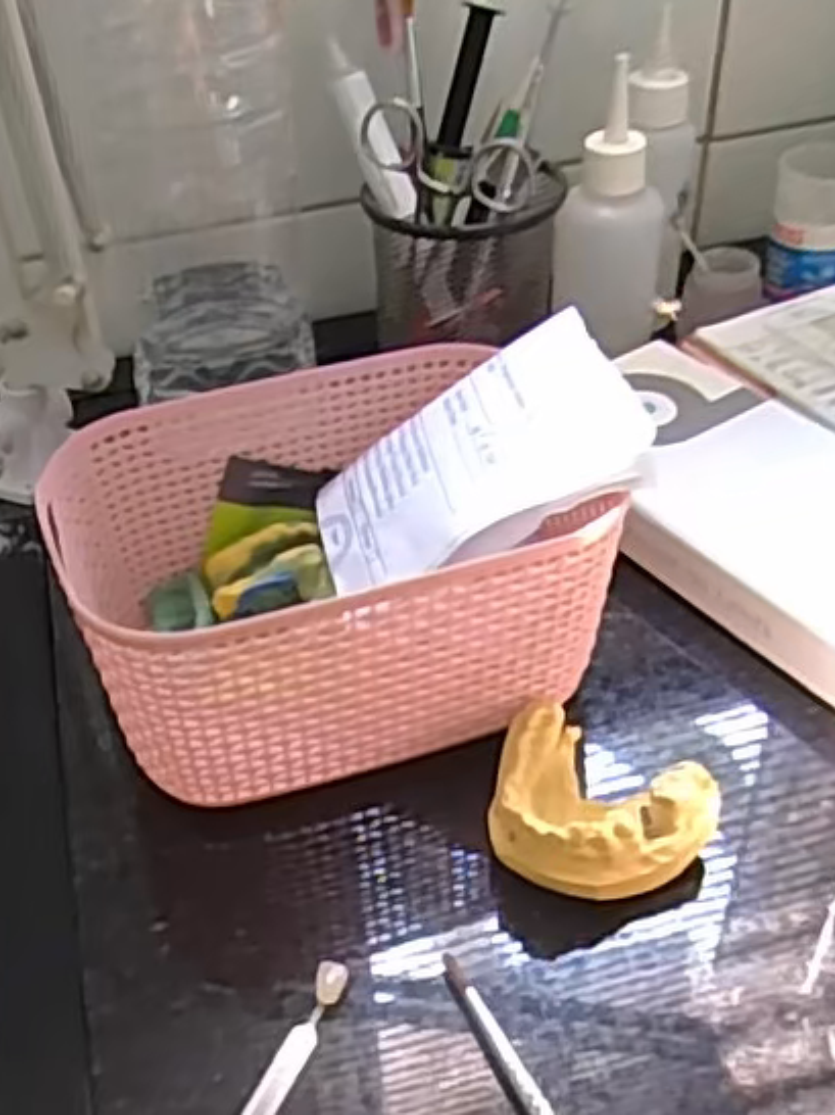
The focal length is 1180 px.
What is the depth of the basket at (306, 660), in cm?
38.6
